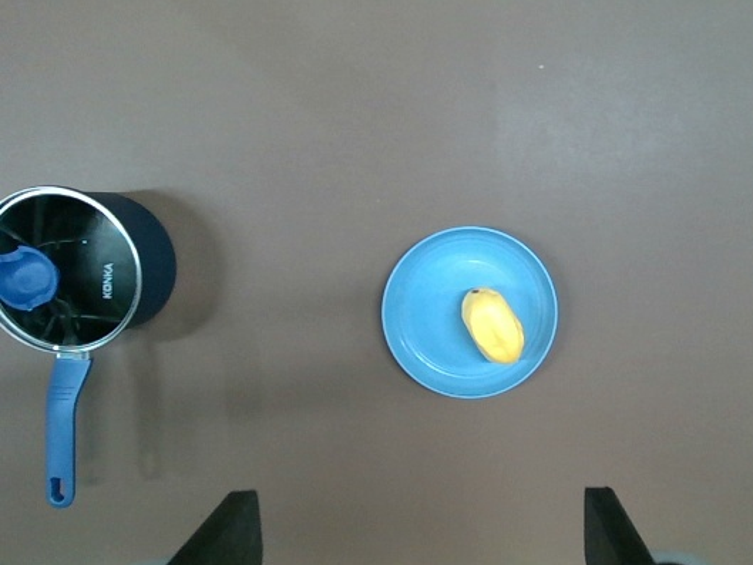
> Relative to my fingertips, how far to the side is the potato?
50mm right.
